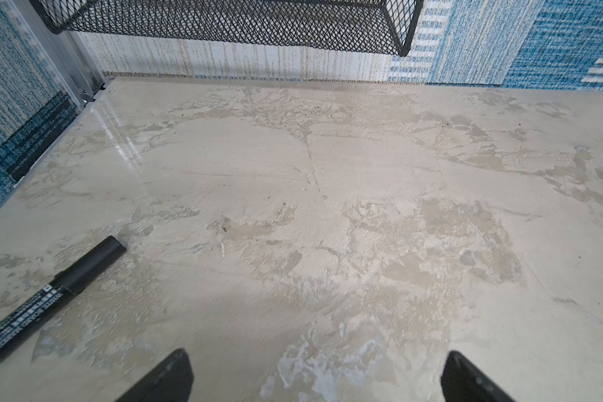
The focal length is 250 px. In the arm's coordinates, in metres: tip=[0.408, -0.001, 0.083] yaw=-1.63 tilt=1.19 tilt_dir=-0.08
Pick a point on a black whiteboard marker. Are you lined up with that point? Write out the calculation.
Black whiteboard marker: at (68, 275)
Going straight down, the gripper lands at: (311, 398)
Error right in the image ≈ -0.159 m
Error up in the image ≈ 0.061 m
Image right, in the arm's axes = (cos(yaw), sin(yaw)) = (cos(-1.63), sin(-1.63)) = (-0.059, -0.998)
Image up, in the arm's axes = (-sin(yaw), cos(yaw)) = (0.998, -0.059)
Move = error right · image right + error up · image up = -0.159 · (-0.059, -0.998) + 0.061 · (0.998, -0.059) = (0.070, 0.155) m
Target = tip + move = (0.408, -0.001) + (0.070, 0.155) = (0.478, 0.154) m
Distance to move = √(0.070² + 0.155²) = 0.170 m
Lined up (within 0.02 m)? 0.170 ≥ 0.02, so no
